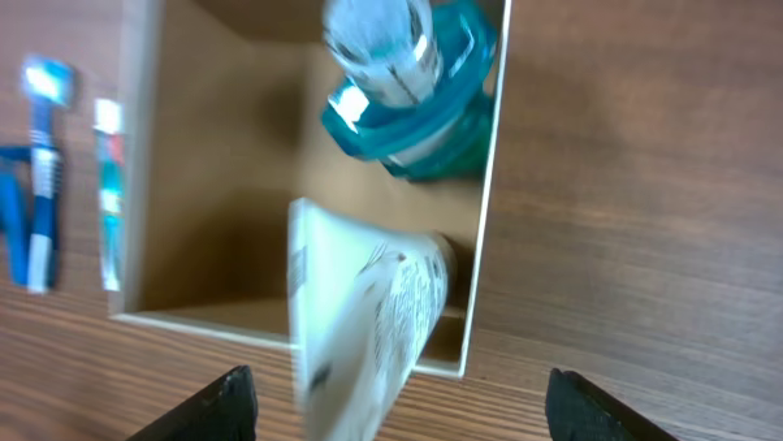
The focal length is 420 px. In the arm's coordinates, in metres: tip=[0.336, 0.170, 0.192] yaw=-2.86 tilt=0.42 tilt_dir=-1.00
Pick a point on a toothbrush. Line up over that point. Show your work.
Toothbrush: pixel (47, 76)
Where the gripper would land: (449, 276)
Error right in the image ≈ -0.314 m
Error up in the image ≈ 0.150 m
Image right, in the arm's axes = (cos(yaw), sin(yaw)) = (cos(-2.86), sin(-2.86)) = (-0.961, -0.278)
Image up, in the arm's axes = (-sin(yaw), cos(yaw)) = (0.278, -0.961)
Move = error right · image right + error up · image up = -0.314 · (-0.961, -0.278) + 0.150 · (0.278, -0.961) = (0.343, -0.057) m
Target = tip + move = (0.336, 0.170) + (0.343, -0.057) = (0.679, 0.113) m
Length of the move = √(0.343² + (-0.057)²) = 0.348 m
Lined up before moving (within 0.02 m)? 0.348 ≥ 0.02, so no
